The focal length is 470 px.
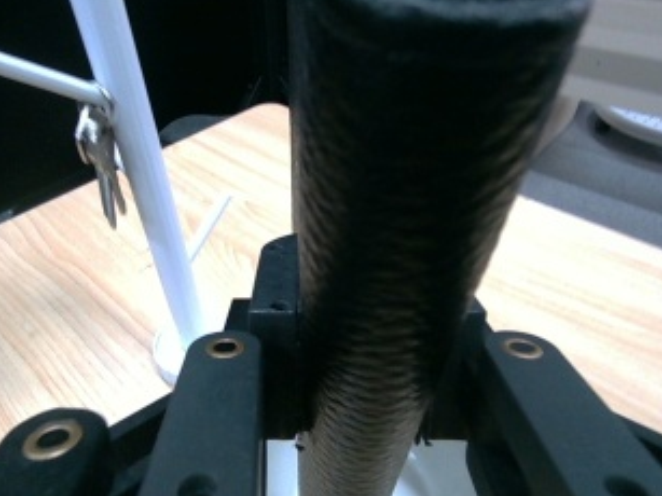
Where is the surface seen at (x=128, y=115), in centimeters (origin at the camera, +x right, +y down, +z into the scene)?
(-9.1, -5.9, 20.4)

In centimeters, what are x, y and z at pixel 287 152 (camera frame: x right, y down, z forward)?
(-5.0, -11.1, 53.7)

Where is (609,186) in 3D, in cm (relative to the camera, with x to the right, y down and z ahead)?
(84.7, -18.8, 146.4)

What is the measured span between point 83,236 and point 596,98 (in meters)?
1.318

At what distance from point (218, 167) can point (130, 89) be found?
31.8 centimetres

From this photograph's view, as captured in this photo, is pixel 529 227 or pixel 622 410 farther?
pixel 529 227

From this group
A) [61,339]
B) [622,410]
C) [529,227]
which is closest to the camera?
[622,410]

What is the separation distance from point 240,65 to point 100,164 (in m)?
1.358

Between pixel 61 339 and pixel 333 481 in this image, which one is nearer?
pixel 333 481

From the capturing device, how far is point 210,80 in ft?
4.524

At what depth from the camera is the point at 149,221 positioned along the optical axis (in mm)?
243

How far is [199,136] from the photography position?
568 millimetres

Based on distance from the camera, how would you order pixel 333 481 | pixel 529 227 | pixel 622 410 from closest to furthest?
pixel 333 481 < pixel 622 410 < pixel 529 227

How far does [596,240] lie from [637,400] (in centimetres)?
15.7

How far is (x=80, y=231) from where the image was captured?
1.410ft

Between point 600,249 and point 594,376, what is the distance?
0.137 meters

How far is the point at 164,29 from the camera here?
3.895ft

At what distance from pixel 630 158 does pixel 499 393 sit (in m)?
1.827

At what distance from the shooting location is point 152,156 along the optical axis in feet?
0.732

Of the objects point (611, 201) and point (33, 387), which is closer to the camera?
point (33, 387)

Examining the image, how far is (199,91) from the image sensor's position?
137.3 centimetres

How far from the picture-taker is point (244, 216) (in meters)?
0.446

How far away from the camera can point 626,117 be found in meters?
1.604
